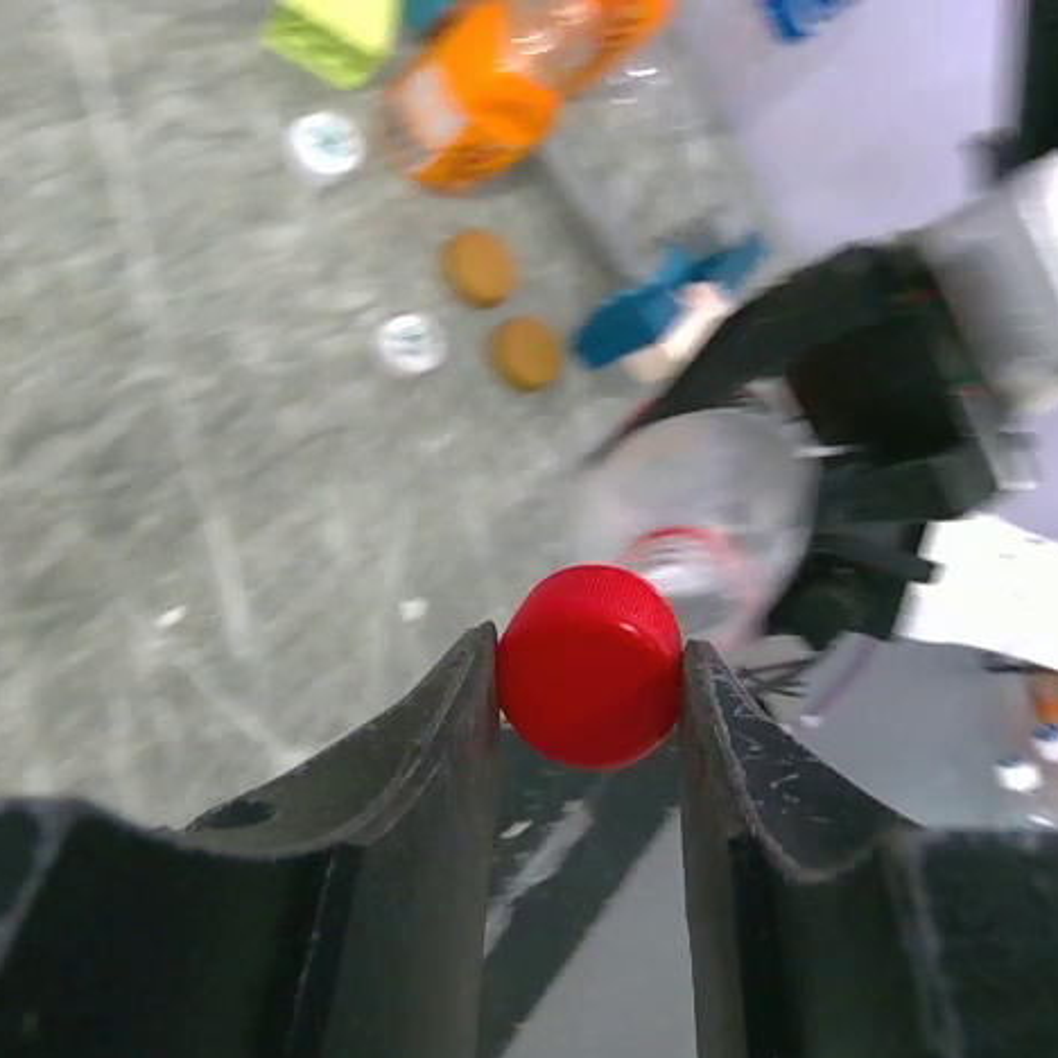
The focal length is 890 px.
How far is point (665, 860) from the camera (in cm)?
49.9
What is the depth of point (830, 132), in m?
0.651
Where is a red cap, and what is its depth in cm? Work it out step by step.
Location: (588, 654)
Opposite edges: (590, 566), (590, 767)
Size in pixels = 767 - 566 = 201 px
Actual size ≈ 3.3 cm
Distance = focal length * actual size / size in pixels = 890 * 3.3 / 201 = 14.6 cm
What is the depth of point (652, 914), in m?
0.487
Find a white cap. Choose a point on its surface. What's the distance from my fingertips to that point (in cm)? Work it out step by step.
Where the fingertips would meet: at (599, 653), depth ≈ 14.9 cm
White cap: at (324, 145), depth ≈ 41.1 cm
Forward = object depth - fingertip depth = 41.1 - 14.9 = 26.2 cm
Right of the fingertips ≈ -13.9 cm
Down from the fingertips ≈ -20.6 cm
Distance = sqrt(forward^2 + right^2 + down^2) = sqrt(26.2^2 + (-13.9)^2 + (-20.6)^2) = 36.1 cm
